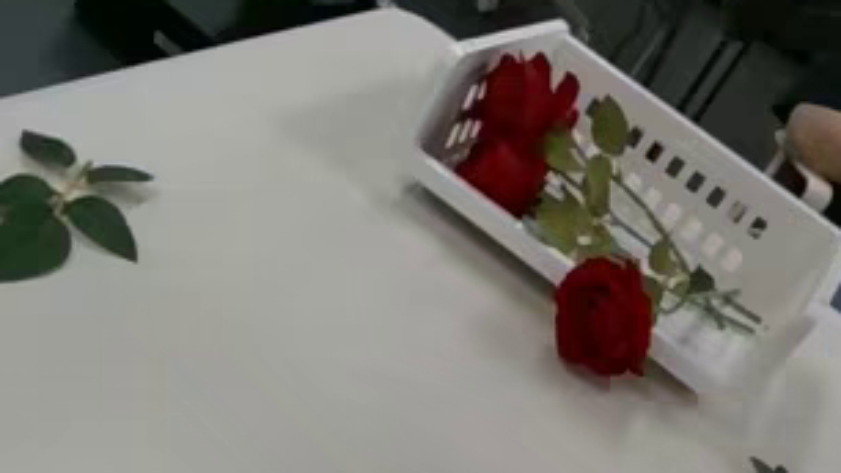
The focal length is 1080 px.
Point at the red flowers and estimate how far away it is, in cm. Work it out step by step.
Pixel: (520, 105)
Endpoints: (483, 84), (575, 115)
Apparent size = sqrt((575 - 483)**2 + (115 - 84)**2) = 97 px
Real size ~ 8.2 cm
Depth = focal length * real size / apparent size = 1080 * 8.2 / 97 = 91.3 cm
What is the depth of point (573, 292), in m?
0.801
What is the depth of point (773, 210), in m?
1.039
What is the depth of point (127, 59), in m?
2.424
